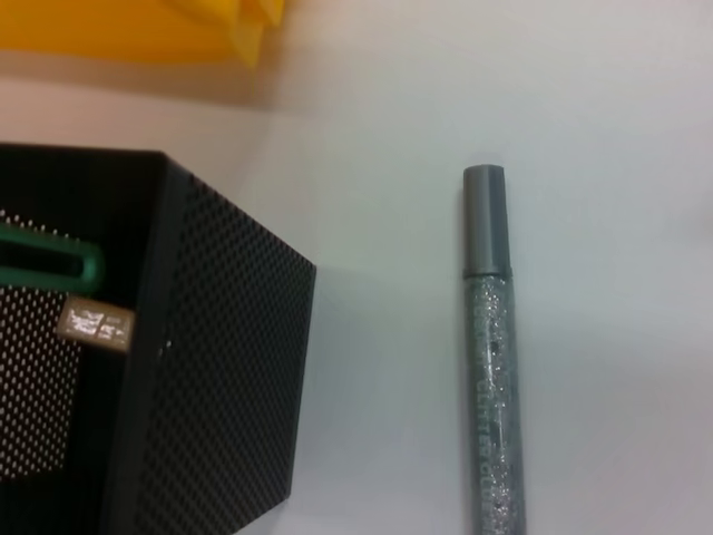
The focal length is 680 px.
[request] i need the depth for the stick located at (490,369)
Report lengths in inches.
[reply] The depth is 7.4in.
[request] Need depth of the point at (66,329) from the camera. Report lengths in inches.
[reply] The depth is 7.4in.
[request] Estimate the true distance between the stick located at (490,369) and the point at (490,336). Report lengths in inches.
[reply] Straight line: 0.4in.
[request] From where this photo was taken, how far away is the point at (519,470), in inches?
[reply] That's 7.3in.
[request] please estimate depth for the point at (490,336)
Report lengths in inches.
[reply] 7.4in, roughly.
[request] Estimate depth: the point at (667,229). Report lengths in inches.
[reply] Estimated at 7.6in.
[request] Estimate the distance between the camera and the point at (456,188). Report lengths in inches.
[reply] Close to 8.1in.
